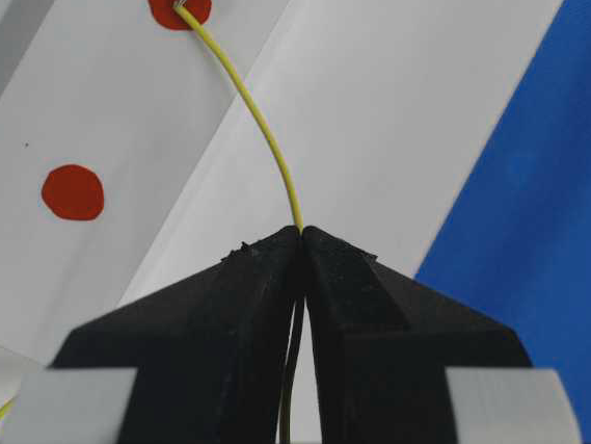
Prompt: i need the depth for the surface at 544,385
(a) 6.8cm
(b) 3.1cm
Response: a

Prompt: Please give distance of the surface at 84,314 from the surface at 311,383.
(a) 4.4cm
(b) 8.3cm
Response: b

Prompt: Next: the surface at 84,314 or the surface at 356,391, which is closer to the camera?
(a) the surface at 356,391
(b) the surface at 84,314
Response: a

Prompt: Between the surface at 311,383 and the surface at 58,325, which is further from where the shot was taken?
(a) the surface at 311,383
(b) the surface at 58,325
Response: a

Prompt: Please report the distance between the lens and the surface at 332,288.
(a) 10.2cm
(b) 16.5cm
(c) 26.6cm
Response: a

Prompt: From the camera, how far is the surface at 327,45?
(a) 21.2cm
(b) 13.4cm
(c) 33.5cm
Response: a

